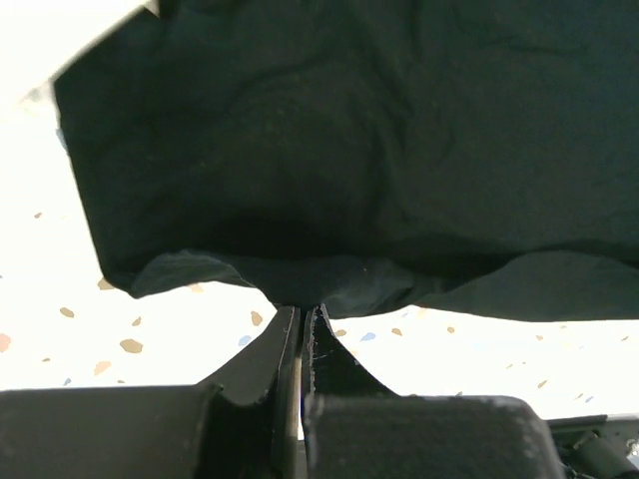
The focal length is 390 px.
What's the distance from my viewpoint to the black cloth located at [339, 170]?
~306 mm
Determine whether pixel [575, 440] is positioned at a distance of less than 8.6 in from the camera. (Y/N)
N
